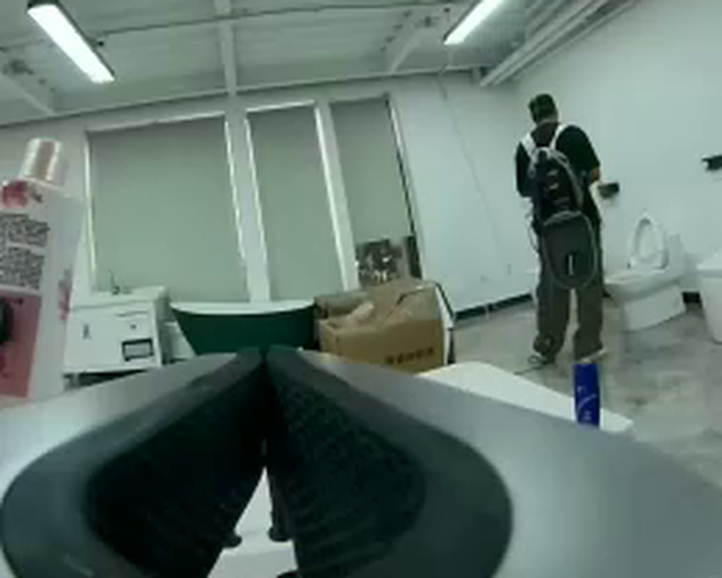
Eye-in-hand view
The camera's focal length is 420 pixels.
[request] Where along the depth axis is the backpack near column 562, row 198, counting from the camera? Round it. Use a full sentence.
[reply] Seen from the camera, the backpack near column 562, row 198 lies at a depth of 2.6 m.
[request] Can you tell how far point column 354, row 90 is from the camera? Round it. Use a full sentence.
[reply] From the viewpoint of this photo, point column 354, row 90 is 4.3 m away.
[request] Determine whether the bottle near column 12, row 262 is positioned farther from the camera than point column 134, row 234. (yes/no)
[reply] no
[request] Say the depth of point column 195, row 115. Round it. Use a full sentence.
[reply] By my estimate, point column 195, row 115 is 3.8 m from the camera.
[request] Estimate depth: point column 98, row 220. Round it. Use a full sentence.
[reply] The estimated depth of point column 98, row 220 from the camera is 3.7 m.
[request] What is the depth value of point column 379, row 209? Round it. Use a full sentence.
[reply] The distance between the lens and point column 379, row 209 is 4.5 m.
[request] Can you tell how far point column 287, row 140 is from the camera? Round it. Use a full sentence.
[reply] Along the camera's viewing axis, point column 287, row 140 is 4.2 m out.
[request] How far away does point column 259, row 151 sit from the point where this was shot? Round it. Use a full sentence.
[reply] By my estimate, point column 259, row 151 is 4.1 m from the camera.
